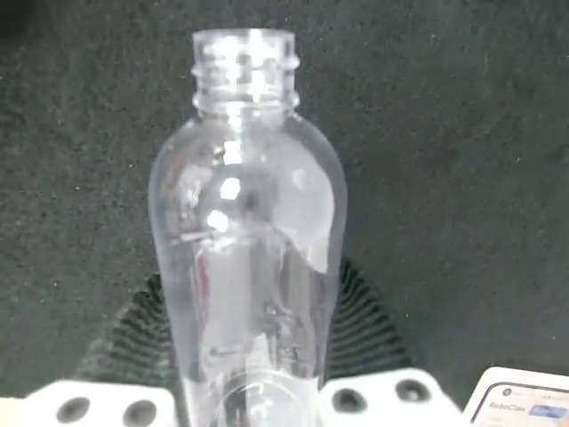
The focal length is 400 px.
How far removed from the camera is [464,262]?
0.207 metres

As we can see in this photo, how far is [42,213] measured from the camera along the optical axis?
0.179m

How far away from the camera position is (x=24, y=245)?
0.184m

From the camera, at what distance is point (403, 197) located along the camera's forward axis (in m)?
0.193

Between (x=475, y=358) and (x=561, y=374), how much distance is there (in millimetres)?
62

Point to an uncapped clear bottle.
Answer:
(249, 204)

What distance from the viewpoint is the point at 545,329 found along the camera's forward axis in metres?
0.224

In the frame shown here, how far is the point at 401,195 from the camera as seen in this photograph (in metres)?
0.193

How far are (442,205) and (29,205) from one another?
19.0cm

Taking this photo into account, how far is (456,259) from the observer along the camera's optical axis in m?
0.206

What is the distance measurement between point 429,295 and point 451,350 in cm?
3.9

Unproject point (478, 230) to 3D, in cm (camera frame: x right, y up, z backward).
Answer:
(10.0, -1.0, -20.2)

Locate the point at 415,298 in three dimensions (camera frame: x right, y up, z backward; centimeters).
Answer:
(7.2, -4.6, -21.2)

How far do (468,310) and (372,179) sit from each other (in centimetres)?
9.3

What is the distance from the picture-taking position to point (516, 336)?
0.739 feet
